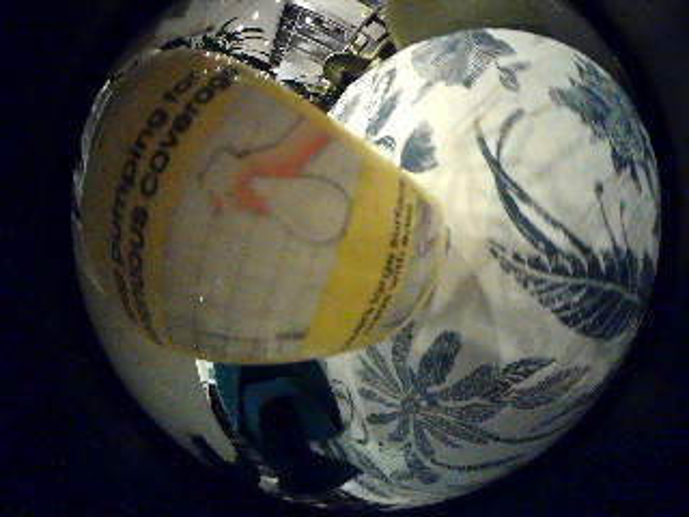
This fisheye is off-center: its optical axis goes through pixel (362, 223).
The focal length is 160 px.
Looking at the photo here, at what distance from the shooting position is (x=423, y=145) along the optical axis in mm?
95

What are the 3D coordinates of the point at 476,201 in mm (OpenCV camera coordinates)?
(48, -6, 61)

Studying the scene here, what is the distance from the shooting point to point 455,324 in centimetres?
5.5

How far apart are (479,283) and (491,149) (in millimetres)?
59

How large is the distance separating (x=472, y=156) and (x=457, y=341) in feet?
0.277

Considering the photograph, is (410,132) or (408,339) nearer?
(408,339)

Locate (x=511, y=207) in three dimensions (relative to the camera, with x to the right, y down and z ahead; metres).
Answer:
(0.056, -0.003, 0.049)

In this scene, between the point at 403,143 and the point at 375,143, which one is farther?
the point at 375,143

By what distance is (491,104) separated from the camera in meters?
0.060

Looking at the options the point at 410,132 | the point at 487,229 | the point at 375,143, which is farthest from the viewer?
the point at 375,143

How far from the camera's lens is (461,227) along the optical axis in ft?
0.211

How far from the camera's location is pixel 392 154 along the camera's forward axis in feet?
0.384

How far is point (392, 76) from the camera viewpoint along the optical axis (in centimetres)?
15.0

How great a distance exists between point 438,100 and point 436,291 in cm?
11.8

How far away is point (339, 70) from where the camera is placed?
6.804ft

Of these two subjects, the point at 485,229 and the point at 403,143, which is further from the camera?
the point at 403,143

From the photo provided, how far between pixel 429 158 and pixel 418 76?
0.094m

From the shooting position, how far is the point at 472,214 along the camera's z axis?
0.062 metres

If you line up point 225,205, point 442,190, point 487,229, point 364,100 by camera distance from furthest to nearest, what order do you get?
point 364,100
point 442,190
point 487,229
point 225,205

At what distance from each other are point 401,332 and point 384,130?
15.1 cm

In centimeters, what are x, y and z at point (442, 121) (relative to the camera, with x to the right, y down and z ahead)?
(4.7, -5.7, 8.6)

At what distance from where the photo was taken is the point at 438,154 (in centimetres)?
8.5

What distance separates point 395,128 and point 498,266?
4.72 inches
